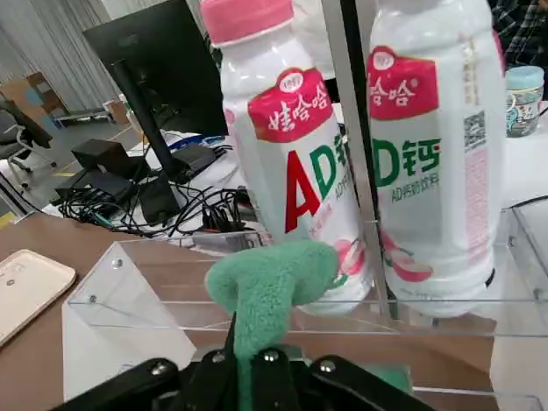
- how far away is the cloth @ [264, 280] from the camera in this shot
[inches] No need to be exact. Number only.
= 5
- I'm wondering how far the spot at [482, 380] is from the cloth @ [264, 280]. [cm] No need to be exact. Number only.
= 33
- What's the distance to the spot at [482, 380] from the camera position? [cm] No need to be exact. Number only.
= 34
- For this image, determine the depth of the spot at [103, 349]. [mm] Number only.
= 309
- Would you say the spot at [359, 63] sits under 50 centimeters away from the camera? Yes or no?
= Yes
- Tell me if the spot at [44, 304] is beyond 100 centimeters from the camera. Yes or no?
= No
